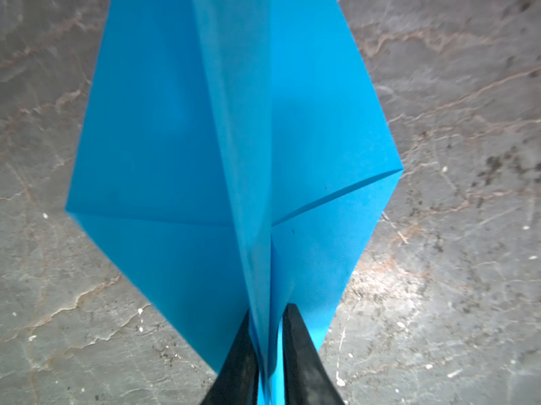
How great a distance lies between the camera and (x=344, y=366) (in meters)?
0.113

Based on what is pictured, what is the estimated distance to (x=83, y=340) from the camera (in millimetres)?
119

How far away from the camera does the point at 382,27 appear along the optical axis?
8.0 centimetres

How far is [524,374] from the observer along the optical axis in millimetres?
108

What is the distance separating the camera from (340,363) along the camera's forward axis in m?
0.113

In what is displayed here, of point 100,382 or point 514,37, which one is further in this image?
point 100,382

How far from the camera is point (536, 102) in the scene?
0.272 feet

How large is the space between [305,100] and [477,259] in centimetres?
9.6

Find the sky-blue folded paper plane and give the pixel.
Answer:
(175, 140)

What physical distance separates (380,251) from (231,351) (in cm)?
7.0

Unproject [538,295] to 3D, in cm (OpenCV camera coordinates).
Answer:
(11.6, 3.7, 9.9)

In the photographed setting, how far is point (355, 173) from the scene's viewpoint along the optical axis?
0.090 m

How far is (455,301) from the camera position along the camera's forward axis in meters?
0.102

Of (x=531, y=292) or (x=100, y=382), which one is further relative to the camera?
(x=100, y=382)

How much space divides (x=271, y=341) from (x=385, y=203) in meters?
0.068

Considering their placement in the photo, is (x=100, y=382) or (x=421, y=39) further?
(x=100, y=382)

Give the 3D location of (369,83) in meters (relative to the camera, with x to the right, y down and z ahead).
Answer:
(0.038, -0.042, 0.084)

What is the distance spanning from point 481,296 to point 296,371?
92 mm
